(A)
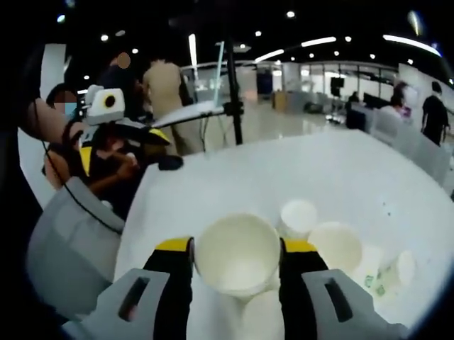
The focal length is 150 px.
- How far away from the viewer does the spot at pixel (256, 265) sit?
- 8.6 cm or so.
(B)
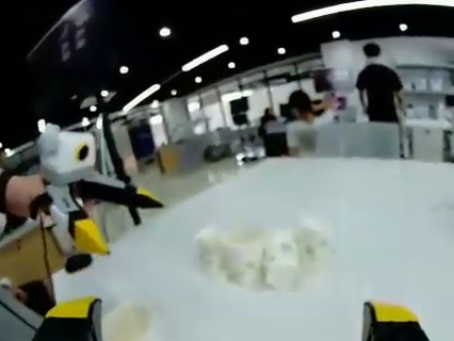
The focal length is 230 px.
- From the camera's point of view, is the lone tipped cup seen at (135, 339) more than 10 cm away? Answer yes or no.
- Yes.
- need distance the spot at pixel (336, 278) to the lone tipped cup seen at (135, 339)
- I'd say 29.9 cm.
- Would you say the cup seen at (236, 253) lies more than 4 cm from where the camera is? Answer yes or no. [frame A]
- Yes.
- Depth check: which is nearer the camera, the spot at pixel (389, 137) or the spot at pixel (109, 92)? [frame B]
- The spot at pixel (389, 137), it seems.
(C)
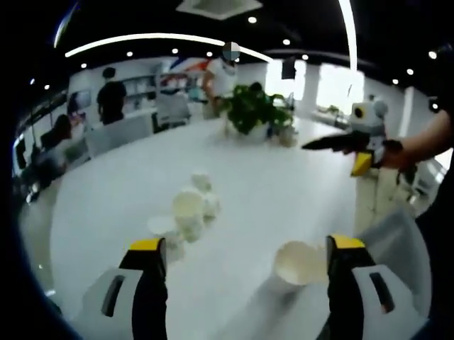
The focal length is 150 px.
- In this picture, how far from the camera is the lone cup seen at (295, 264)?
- Roughly 16.8 cm from the viewpoint.
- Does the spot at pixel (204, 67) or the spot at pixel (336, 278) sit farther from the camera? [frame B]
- The spot at pixel (204, 67) is further.
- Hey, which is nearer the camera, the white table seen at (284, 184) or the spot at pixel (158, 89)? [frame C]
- Closer: the white table seen at (284, 184)
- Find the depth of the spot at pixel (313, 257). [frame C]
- It's 17.1 cm away.
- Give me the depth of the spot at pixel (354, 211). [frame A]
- Depth: 24.3 cm.
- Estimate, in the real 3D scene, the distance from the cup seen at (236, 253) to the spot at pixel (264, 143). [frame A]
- 54.1 cm
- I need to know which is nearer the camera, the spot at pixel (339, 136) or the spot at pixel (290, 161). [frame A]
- The spot at pixel (290, 161) is closest.
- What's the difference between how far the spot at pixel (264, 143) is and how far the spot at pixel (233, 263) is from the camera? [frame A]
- The spot at pixel (264, 143) sits 50.5 cm further back.
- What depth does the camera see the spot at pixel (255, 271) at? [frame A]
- It's roughly 8.1 cm from the lens.
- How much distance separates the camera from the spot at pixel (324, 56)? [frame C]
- The depth is 328.4 cm.
